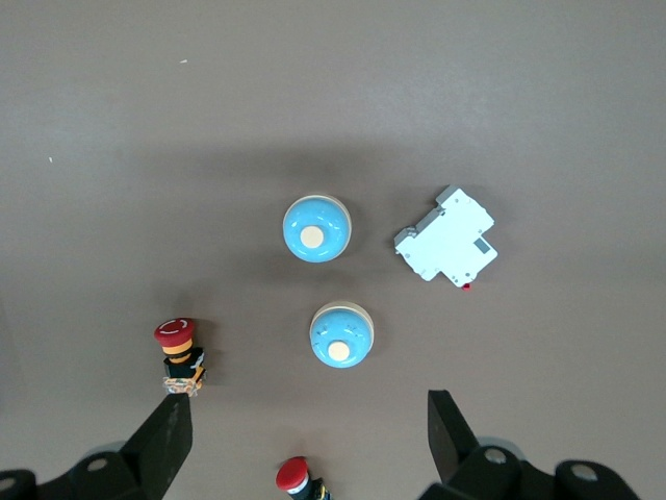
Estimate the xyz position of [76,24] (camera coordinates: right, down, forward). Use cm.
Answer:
(-23.0, -20.2, 35.4)

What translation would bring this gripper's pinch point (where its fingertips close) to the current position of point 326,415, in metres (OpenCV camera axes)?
(0.001, 0.120, 0.278)

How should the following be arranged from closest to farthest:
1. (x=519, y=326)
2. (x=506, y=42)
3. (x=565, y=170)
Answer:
(x=506, y=42) < (x=565, y=170) < (x=519, y=326)

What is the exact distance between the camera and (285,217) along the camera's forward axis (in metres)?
0.364

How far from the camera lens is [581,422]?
414 millimetres

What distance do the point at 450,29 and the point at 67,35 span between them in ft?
1.103

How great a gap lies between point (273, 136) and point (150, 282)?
0.199 metres

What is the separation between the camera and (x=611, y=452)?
421mm

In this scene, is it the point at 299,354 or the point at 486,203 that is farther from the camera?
the point at 299,354

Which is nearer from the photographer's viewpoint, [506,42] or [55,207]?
[506,42]

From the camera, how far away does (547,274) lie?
37.6 centimetres

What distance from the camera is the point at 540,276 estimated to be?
377 mm

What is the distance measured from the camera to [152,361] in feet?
1.454

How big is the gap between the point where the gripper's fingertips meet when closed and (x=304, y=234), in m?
0.197

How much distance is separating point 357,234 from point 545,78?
20.7cm

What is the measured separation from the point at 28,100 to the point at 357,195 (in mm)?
323

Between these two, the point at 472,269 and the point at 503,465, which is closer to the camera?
the point at 503,465

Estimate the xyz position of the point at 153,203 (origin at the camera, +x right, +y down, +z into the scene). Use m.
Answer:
(-0.178, -0.047, 0.393)

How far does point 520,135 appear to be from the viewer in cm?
34.6

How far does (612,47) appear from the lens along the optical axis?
321 millimetres

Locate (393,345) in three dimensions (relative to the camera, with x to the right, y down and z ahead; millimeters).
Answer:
(60, 96, 411)

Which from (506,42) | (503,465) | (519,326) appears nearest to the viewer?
(503,465)

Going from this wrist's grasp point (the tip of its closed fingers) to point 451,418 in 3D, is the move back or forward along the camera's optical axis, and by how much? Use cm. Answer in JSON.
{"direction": "back", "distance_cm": 3.8}

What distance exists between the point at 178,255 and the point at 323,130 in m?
0.191

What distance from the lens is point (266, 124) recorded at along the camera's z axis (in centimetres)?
36.3

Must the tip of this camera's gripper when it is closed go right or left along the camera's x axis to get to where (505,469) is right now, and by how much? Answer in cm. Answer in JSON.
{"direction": "right", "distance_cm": 5.3}

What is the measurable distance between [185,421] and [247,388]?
31.1 cm
